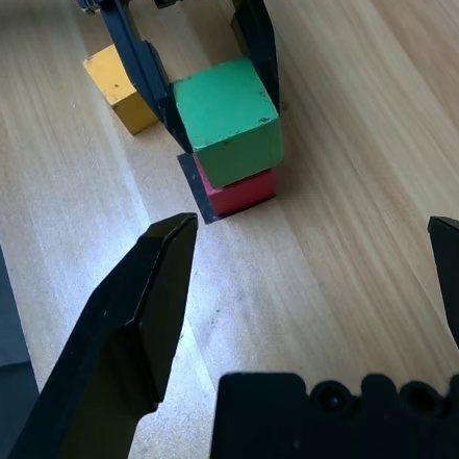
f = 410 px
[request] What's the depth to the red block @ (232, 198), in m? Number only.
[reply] 0.245
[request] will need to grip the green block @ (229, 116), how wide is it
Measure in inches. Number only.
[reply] 1.6
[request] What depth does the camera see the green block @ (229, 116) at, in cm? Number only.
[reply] 18.3
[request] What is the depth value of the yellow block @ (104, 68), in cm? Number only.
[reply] 25.6
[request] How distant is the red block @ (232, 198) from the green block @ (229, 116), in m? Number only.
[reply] 0.071
